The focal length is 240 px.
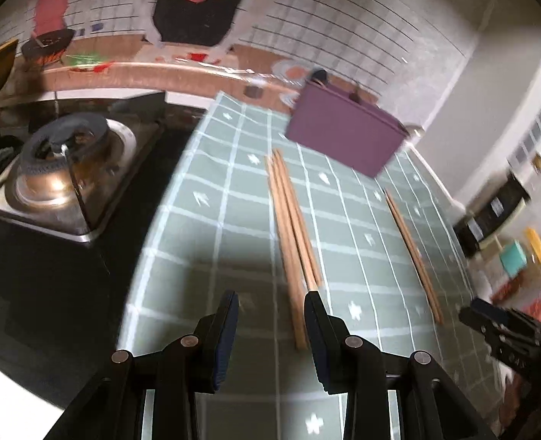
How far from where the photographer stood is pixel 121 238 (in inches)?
6.43

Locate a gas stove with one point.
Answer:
(65, 175)

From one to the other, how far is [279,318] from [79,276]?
0.522 ft

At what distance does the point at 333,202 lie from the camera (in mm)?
290

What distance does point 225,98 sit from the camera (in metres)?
0.372

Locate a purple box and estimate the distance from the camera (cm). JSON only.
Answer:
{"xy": [341, 133], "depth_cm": 33.8}

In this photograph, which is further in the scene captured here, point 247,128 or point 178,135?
point 247,128

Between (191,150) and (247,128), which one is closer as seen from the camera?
(191,150)

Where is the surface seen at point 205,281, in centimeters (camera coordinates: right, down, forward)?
(-4.9, 4.5, 16.8)

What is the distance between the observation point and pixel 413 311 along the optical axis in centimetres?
21.2

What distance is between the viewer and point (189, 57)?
34.4cm

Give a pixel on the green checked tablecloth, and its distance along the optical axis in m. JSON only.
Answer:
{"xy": [207, 221], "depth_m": 0.205}

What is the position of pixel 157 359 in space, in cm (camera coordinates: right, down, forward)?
(-3.8, 4.5, 6.1)

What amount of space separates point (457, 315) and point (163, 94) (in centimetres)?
48.5

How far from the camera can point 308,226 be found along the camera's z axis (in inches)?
9.79

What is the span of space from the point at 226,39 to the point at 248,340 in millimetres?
448

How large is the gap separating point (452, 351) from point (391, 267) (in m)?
0.141

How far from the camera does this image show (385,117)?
36.0cm

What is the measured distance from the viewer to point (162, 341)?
124mm

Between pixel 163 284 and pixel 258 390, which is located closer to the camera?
pixel 258 390
